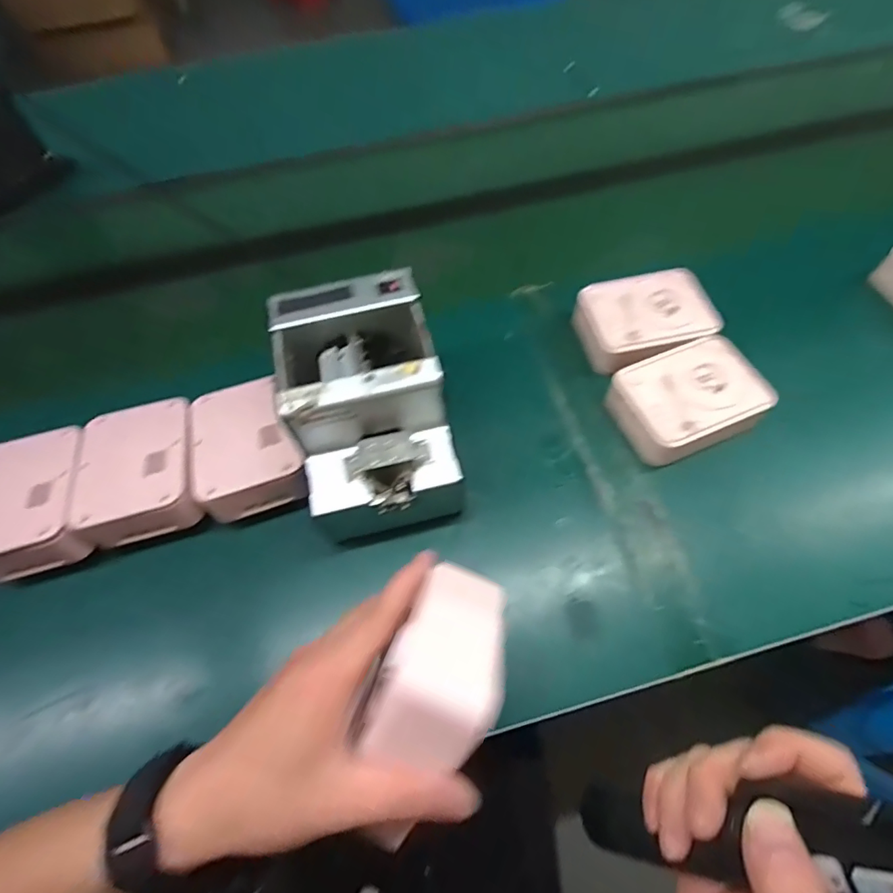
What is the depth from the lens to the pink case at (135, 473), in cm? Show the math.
Opposite edges: (138, 406), (137, 542)
Actual size across the view ≈ 12.9 cm
Apparent size = √((138 - 137)² + (542 - 406)²) = 136 px
Focal length ≈ 490 px
Distance from the camera = focal length × actual size / apparent size = 490 × 12.9 / 136 = 46.5 cm
